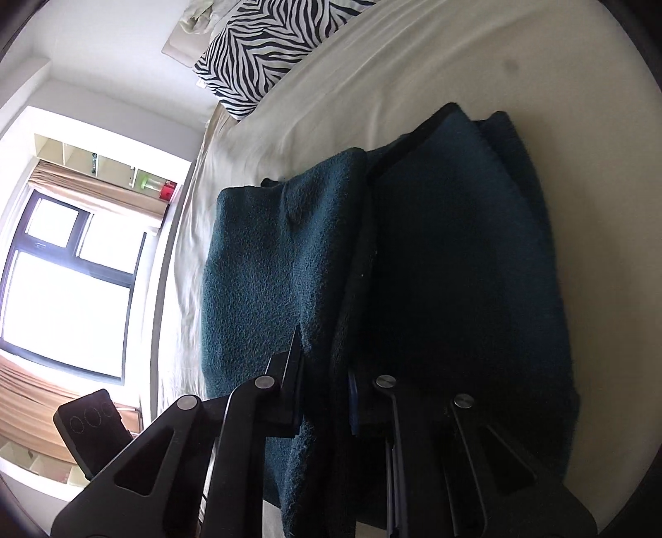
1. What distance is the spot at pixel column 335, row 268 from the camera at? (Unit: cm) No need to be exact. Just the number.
11
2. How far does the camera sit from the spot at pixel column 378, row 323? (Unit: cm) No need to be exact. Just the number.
13
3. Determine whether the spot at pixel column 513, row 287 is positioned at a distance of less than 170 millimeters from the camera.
Yep
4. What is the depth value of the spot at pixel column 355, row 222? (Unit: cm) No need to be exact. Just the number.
12
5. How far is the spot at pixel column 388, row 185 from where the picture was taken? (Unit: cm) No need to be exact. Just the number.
15
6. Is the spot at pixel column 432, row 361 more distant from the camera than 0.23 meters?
Nope
